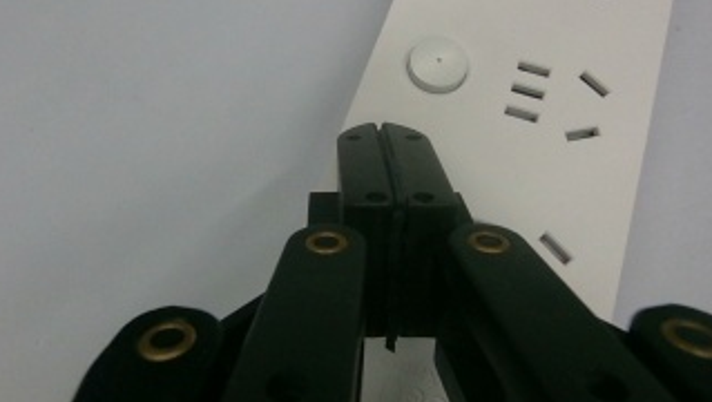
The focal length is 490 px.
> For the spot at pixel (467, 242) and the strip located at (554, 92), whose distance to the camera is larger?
The strip located at (554, 92)
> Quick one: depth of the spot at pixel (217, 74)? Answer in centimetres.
15.5 centimetres
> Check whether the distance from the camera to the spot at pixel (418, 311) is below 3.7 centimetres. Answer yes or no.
No
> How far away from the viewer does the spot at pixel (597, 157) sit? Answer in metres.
0.112 metres
